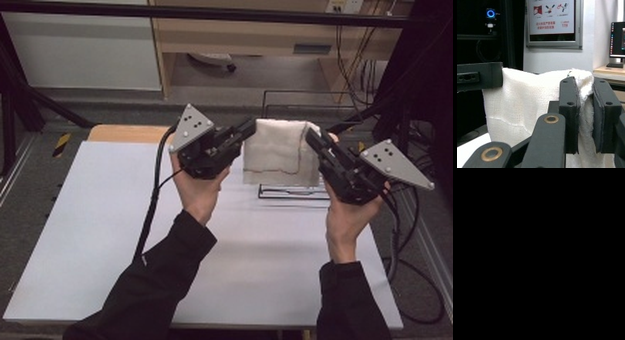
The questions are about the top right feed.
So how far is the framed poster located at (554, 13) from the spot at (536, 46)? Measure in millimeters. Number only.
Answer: 381
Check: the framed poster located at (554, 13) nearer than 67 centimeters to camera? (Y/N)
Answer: N
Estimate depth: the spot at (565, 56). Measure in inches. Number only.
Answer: 63.4
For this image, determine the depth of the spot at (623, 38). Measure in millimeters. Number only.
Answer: 1650
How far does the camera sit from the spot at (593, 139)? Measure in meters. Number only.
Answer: 0.081
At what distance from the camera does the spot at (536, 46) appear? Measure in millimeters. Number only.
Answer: 1809
